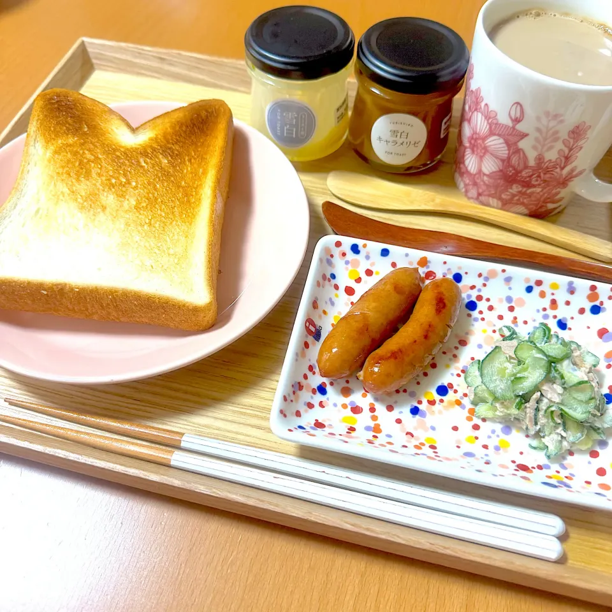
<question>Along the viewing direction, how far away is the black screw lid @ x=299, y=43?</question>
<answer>around 386 mm</answer>
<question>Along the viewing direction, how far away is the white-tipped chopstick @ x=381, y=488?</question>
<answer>around 319 mm</answer>
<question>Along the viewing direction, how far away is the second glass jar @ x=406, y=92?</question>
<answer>around 374 mm</answer>
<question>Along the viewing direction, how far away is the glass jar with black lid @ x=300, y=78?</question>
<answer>around 383 mm</answer>
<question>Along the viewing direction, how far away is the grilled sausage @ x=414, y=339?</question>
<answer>around 334 mm</answer>
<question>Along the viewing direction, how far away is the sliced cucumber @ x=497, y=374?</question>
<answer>around 331 mm</answer>
